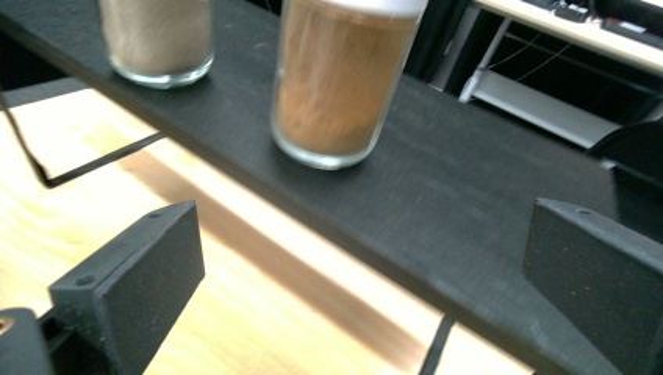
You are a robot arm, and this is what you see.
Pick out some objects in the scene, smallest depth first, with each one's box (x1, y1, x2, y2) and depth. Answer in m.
glass jar: [271, 0, 427, 170], 0.146 m
glass jar: [99, 0, 214, 89], 0.187 m
white desk: [433, 0, 663, 148], 1.547 m

